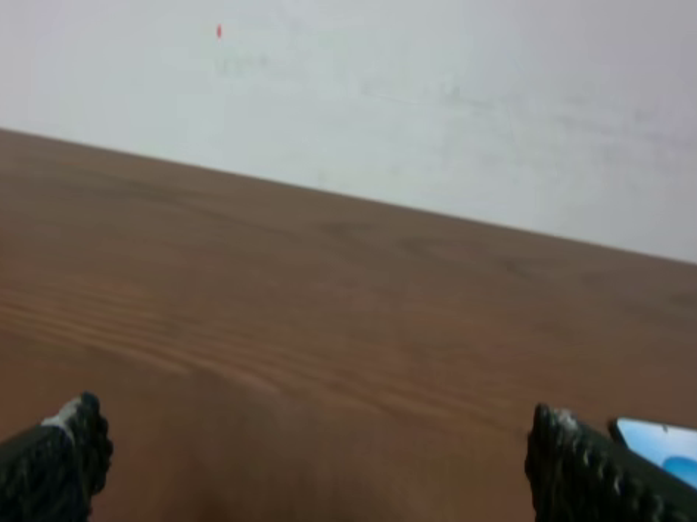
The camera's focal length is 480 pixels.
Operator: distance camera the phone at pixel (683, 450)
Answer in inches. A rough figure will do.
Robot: 12
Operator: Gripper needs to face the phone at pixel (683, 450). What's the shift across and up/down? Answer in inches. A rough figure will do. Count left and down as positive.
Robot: -10, 7
